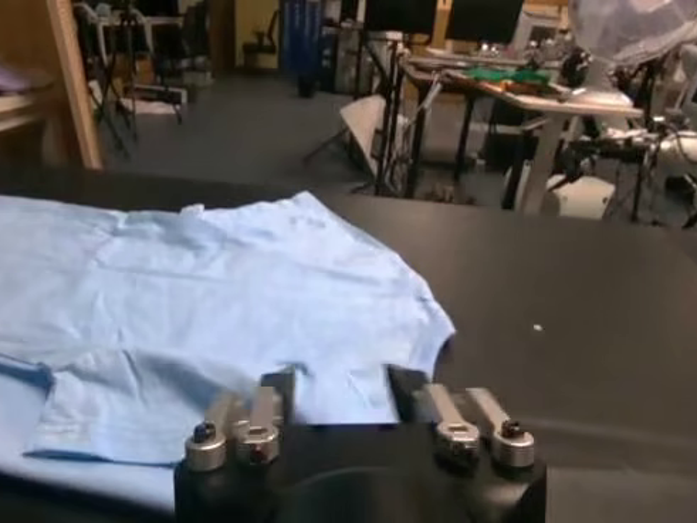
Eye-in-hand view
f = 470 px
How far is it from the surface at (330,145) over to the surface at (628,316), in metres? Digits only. 3.54
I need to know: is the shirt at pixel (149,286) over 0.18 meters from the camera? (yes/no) Yes
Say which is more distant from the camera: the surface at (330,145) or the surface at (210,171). surface at (330,145)
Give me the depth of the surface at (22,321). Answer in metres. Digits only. 0.31
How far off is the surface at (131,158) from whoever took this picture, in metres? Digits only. 3.14
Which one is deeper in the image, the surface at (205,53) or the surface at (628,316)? surface at (205,53)
